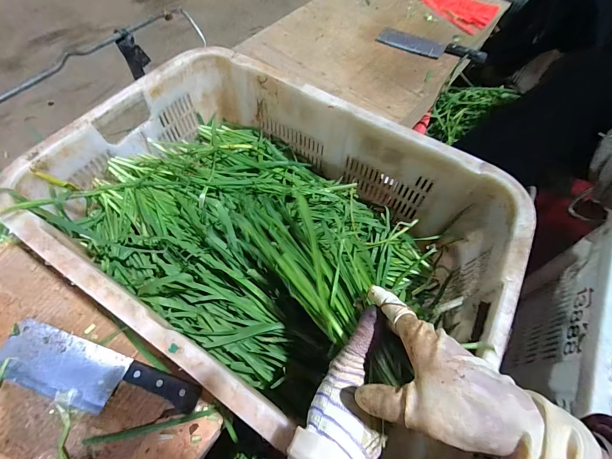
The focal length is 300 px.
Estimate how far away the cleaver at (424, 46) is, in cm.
76.7
